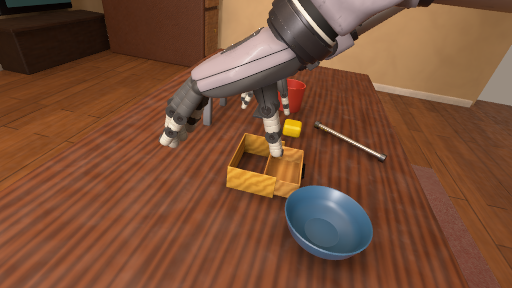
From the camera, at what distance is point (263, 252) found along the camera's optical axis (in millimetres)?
430

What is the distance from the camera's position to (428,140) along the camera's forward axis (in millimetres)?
2516

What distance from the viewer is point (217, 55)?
24.0 centimetres

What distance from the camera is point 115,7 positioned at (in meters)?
3.22

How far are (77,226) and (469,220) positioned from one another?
2.10 metres

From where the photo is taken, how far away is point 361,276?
0.41m

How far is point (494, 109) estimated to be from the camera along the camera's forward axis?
3.48 m

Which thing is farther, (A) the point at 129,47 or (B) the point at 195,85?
(A) the point at 129,47

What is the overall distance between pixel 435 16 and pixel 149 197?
12.629 feet

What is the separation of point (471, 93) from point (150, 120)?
4196 mm

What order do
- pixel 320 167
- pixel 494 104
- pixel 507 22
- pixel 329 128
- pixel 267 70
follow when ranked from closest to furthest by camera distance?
pixel 267 70, pixel 320 167, pixel 329 128, pixel 507 22, pixel 494 104

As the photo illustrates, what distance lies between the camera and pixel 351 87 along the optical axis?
3.837 ft

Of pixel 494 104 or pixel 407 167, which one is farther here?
pixel 494 104

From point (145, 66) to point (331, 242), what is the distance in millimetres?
3428

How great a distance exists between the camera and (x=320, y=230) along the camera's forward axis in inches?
18.61

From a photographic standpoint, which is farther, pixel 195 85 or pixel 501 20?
pixel 501 20

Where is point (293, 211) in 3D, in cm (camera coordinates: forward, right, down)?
(48.5, 7.0, 12.6)

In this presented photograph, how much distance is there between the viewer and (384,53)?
341.3 centimetres

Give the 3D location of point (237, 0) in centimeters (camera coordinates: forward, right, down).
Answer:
(346.0, -24.7, -191.2)

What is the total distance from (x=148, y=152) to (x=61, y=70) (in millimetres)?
3080

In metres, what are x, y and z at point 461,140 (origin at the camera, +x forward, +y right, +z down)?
(2.599, 2.057, -0.035)

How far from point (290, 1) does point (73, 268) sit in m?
0.44

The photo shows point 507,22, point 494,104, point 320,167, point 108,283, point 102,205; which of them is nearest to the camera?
point 108,283
